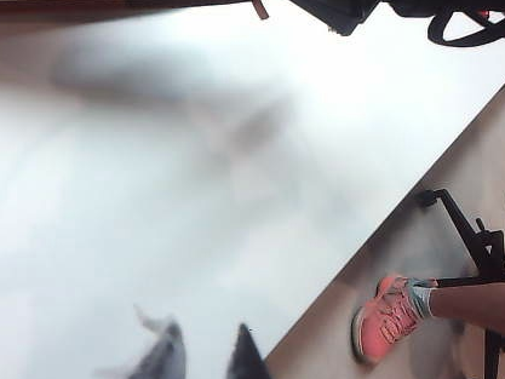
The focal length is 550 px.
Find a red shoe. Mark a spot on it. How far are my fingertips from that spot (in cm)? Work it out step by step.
Where the fingertips would meet: at (206, 344), depth ~ 9.5 cm
Red shoe: at (388, 316), depth ~ 144.6 cm
Ahead = object depth - fingertip depth = 144.6 - 9.5 = 135.1 cm
Right of the fingertips ~ 34.6 cm
Down from the fingertips ~ 46.8 cm
Distance = sqrt(ahead**2 + right**2 + down**2) = sqrt(135.1**2 + 34.6**2 + 46.8**2) = 147.1 cm
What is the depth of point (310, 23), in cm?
47.5
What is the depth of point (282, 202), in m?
0.372
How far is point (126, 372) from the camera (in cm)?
25.9
